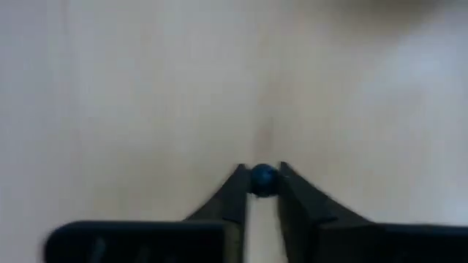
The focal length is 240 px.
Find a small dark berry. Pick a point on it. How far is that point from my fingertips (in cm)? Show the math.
Where the fingertips would meet: pixel (257, 175), depth ≈ 11.0 cm
Small dark berry: pixel (263, 180), depth ≈ 9.7 cm
Ahead = object depth − fingertip depth = 9.7 − 11.0 = -1.3 cm
Right of the fingertips ≈ 0.1 cm
Down from the fingertips ≈ 0.0 cm
Distance = √(ahead² + right² + down²) = √((-1.3)² + 0.1² + 0.0²) = 1.3 cm
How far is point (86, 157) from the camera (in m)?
0.12
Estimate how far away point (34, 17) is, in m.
0.12
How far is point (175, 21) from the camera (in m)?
0.13
